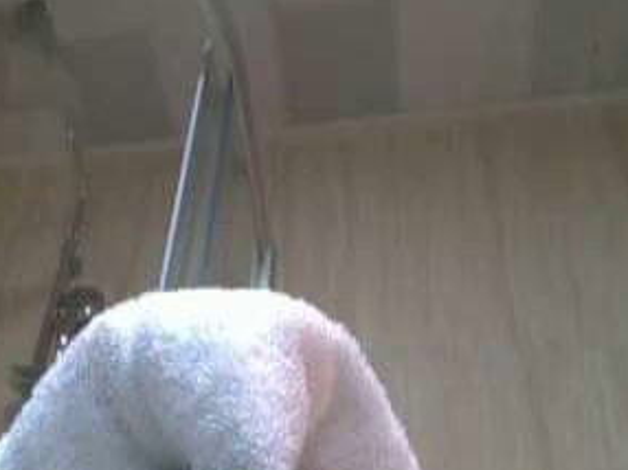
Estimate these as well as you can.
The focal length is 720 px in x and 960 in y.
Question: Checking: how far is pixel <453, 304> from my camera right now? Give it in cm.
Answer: 157.0 centimeters.

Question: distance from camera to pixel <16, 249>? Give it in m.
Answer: 1.724 meters.

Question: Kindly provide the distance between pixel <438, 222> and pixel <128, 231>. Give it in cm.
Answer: 73.5 centimeters.

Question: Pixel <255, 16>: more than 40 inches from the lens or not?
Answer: Yes.

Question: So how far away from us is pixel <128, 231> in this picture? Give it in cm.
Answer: 172.3 centimeters.

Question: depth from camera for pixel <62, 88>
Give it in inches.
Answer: 69.2 inches.

